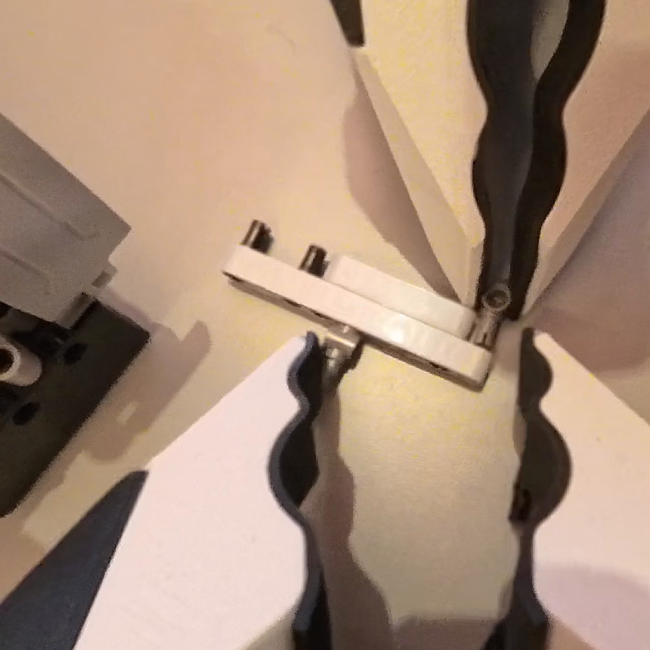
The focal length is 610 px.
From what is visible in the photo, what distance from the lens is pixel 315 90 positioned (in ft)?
0.587

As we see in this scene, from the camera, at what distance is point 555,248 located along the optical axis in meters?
0.130

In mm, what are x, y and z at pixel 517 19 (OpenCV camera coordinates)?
(55, -84, 175)

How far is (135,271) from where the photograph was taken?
172 millimetres

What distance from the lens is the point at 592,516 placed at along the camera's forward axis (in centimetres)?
7.6

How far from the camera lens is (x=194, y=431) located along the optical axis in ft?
0.339

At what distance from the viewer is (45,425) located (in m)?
0.151

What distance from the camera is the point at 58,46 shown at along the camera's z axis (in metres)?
0.195

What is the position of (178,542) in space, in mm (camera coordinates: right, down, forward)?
(-18, 29, 81)

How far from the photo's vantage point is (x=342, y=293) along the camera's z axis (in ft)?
0.502

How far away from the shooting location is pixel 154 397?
16.2 cm
